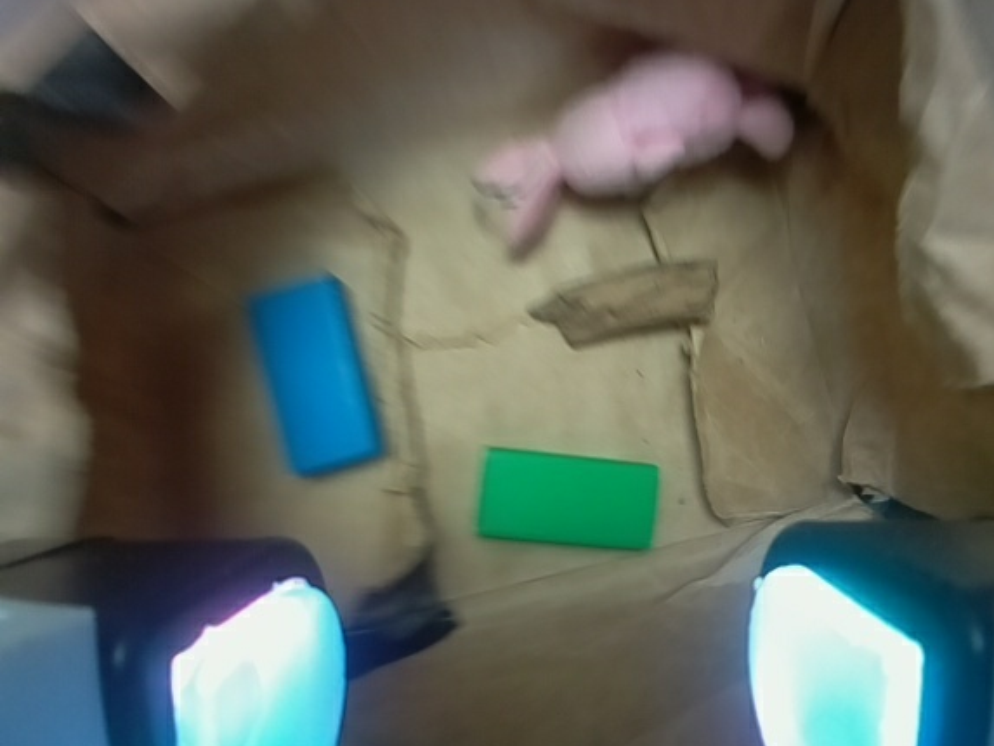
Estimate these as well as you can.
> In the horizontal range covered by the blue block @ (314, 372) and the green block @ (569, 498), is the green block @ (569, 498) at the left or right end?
right
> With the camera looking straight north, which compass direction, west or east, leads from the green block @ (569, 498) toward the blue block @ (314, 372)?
west
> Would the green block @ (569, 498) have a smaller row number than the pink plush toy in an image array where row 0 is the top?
no
